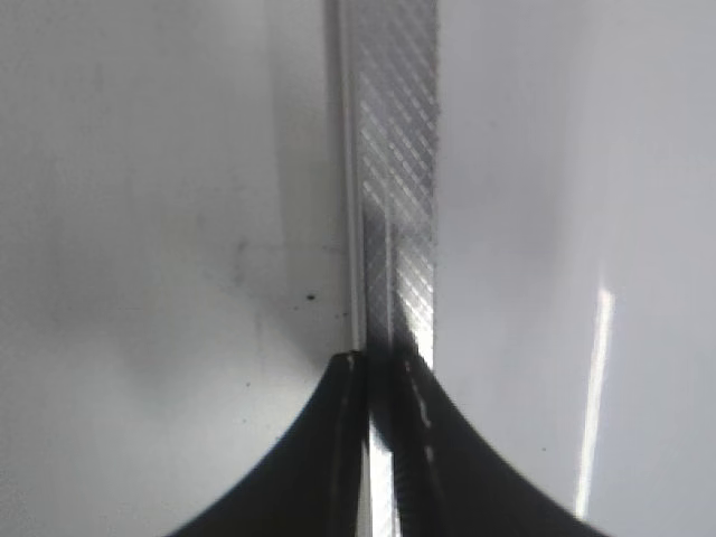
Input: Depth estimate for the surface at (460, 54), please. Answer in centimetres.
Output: Approximately 10.9 cm
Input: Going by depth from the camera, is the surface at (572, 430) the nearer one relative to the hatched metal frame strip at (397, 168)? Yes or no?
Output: No
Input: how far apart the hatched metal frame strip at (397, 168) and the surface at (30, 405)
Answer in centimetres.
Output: Approximately 9.3 cm
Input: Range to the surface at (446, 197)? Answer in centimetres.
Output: Approximately 12.0 cm
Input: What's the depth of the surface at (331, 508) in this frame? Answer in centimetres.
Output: Approximately 6.7 cm
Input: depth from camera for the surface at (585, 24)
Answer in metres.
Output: Approximately 0.113 m
